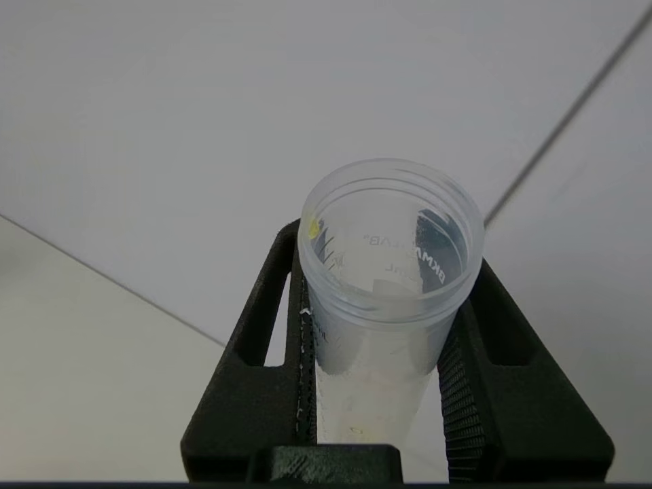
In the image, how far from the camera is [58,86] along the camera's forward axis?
0.313 m

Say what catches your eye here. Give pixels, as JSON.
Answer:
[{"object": "upright tube", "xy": [388, 285]}]

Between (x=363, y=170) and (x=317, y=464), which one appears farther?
(x=363, y=170)

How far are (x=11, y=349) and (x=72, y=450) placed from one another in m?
0.104

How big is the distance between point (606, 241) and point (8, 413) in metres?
0.418

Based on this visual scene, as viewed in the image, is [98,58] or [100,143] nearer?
[98,58]

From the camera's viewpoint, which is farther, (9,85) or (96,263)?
(96,263)

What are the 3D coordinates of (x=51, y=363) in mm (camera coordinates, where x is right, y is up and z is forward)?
(-226, -98, 364)

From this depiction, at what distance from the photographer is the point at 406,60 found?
21.5 centimetres

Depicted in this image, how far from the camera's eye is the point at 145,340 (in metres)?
0.402

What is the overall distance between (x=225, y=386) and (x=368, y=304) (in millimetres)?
41

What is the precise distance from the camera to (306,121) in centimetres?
25.5

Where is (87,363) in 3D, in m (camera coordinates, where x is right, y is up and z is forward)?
(-0.201, -0.100, 0.373)

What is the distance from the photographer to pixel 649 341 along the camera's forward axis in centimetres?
25.1

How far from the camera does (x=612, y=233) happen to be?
22.4cm

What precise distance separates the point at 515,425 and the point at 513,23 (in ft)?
0.554

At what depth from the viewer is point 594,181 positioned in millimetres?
213

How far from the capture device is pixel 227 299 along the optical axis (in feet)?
1.256
